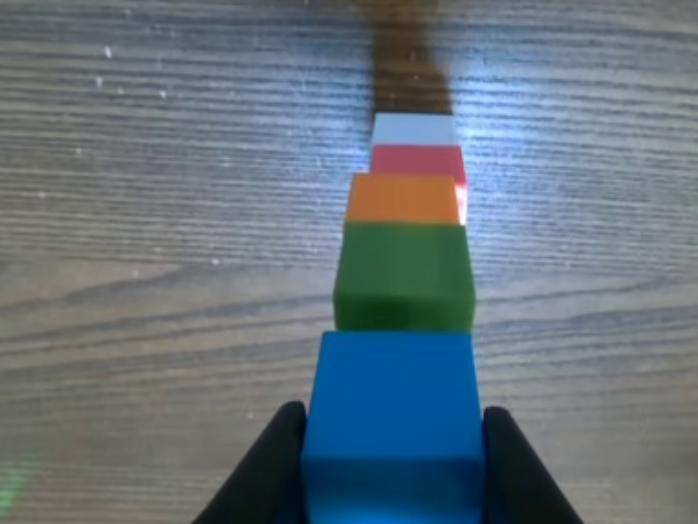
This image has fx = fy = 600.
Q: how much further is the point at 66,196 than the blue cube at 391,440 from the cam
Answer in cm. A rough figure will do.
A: 14
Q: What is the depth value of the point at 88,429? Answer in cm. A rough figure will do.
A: 29
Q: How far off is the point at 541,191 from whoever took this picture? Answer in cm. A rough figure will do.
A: 20
